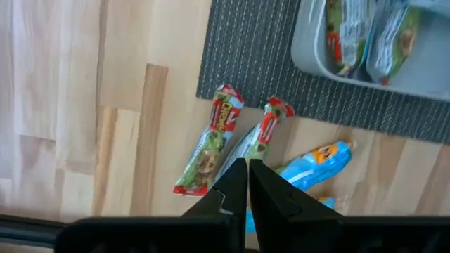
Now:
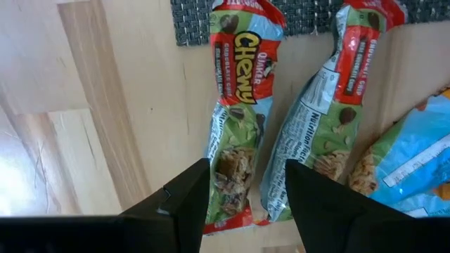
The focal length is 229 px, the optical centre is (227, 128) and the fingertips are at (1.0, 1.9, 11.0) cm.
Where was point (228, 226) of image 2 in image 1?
[195, 193]
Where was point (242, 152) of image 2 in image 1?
[212, 152]
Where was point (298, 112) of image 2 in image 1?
[243, 142]
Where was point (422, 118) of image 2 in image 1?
[299, 161]
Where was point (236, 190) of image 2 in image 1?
[204, 171]
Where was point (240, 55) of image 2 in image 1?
[223, 110]
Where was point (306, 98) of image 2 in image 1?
[248, 136]
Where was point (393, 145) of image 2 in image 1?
[284, 169]
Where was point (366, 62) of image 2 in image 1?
[271, 128]
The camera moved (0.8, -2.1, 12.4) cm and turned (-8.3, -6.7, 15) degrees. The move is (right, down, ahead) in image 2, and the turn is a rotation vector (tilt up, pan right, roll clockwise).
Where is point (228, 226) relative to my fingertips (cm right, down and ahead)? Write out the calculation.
Match in image 1: (195, 193)
Lens distortion: small
Corrected for the turn = (195, 193) rotated by (8.3, 6.7, -15) degrees = (235, 161)
Disparity in y = 161 - 226 = -65 px
Pixels from centre = 161 - 128 = 33 px
Depth = (focal length * move down - pixels from centre * move ahead) / disparity = (229 * (-2.1) - 33 * 12.4) / (-65) = (-480.9 - 409.2) / (-65) = -890.1 / (-65) = 13.7 cm
Right of the camera = (x - centre x) * depth / focal length = (228 - 227) * 13.7 / 229 = 0.1 cm
Down from the camera = (y - centre y) * depth / focal length = (226 - 128) * 13.7 / 229 = 5.9 cm
Offset = (right, down, depth) - fingertips = (0.1, 5.9, 13.7) - (1.0, 1.9, 11.0) = (-0.9, 4.0, 2.7) cm
If I closed now, would that point be between the fingertips? no
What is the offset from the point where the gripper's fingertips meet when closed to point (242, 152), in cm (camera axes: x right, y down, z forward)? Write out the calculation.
Match in image 1: (212, 152)
Lens distortion: small
Corrected for the turn = (212, 152) rotated by (8.3, 6.7, -15) degrees = (241, 119)
Disparity in y = 119 - 152 = -33 px
Pixels from centre = 119 - 128 = -9 px
Depth = (focal length * move down - pixels from centre * move ahead) / disparity = (229 * (-2.1) - (-9) * 12.4) / (-33) = (-480.9 - (-111.6)) / (-33) = -369.3 / (-33) = 11.2 cm
Right of the camera = (x - centre x) * depth / focal length = (242 - 227) * 11.2 / 229 = 0.7 cm
Down from the camera = (y - centre y) * depth / focal length = (152 - 128) * 11.2 / 229 = 1.2 cm
Offset = (right, down, depth) - fingertips = (0.7, 1.2, 11.2) - (1.0, 1.9, 11.0) = (-0.3, -0.7, 0.2) cm
If I closed now, would that point be between the fingertips? yes
